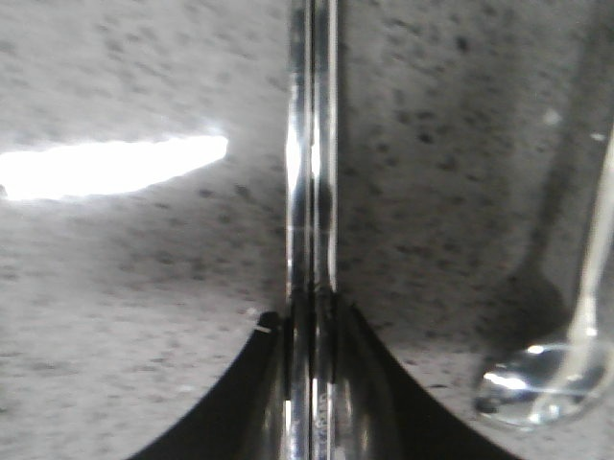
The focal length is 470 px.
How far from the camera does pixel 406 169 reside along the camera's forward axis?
0.366ft

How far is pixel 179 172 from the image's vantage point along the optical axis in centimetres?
11.0

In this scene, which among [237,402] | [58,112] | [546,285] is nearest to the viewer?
[237,402]

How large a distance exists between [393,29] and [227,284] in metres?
0.071

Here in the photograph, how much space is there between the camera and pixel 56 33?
9.7cm

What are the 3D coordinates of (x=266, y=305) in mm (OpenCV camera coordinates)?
(-10, 23, 123)

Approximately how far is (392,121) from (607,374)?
0.317 feet

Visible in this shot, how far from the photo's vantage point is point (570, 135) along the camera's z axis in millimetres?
110

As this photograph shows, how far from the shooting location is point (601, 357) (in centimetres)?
13.2

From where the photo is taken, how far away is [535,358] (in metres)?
0.132

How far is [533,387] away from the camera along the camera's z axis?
5.32 inches

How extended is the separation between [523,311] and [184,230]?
91 millimetres

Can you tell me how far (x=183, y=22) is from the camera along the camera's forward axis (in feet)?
0.321

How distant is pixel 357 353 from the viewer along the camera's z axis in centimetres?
9.1

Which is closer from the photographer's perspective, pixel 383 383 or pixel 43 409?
pixel 383 383

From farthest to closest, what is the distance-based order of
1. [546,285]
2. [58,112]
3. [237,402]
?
[546,285] > [58,112] > [237,402]

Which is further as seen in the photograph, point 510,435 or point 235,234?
point 510,435

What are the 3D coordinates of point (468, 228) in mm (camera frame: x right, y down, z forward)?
(41, 2, 118)

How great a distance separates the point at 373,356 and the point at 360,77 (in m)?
0.059

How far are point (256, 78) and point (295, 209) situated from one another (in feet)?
0.103

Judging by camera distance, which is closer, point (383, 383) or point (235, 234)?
point (383, 383)

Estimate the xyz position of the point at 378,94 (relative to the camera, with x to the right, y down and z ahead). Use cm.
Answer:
(1.7, -2.8, 10.5)
